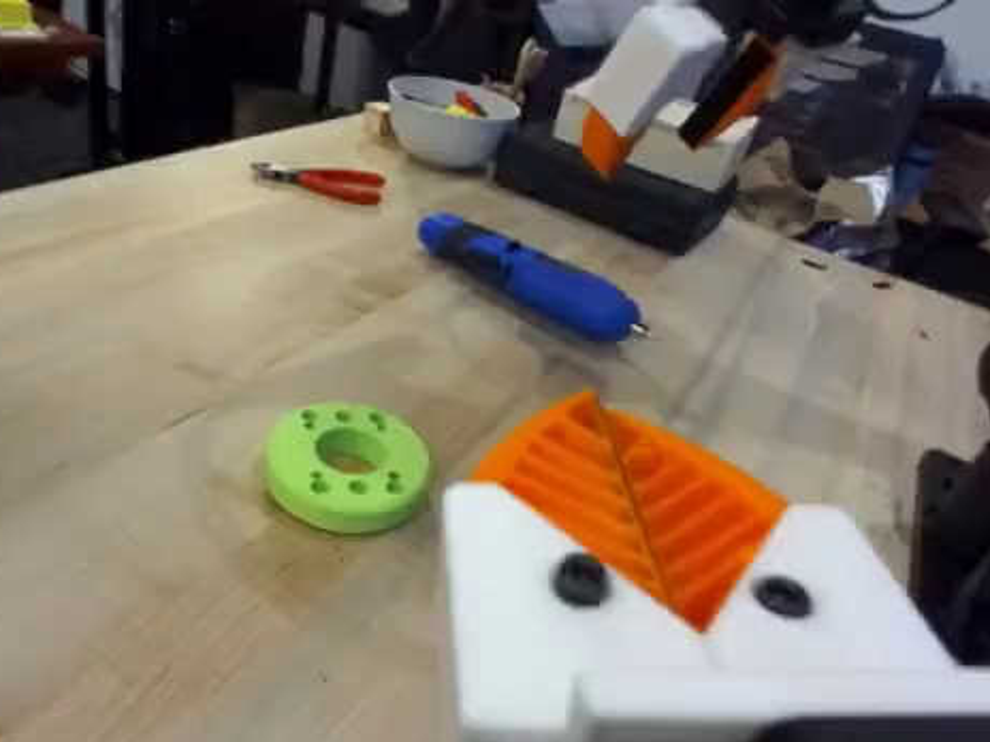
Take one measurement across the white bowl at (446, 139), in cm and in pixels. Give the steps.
True span ≈ 12.5 cm
Edges: (391, 110), (501, 136)
Span in the image = sqrt((501 - 391)^2 + (136 - 110)^2) = 113 px
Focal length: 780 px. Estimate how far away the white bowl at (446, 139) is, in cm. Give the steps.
Distance = focal length * true span / span in the image = 780 * 12.5 / 113 = 86.3 cm
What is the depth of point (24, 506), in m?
0.371
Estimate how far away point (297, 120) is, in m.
2.523
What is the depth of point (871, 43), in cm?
167.0
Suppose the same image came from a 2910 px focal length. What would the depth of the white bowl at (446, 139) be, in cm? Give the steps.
Distance = focal length * true span / span in the image = 2910 * 12.5 / 113 = 321.9 cm
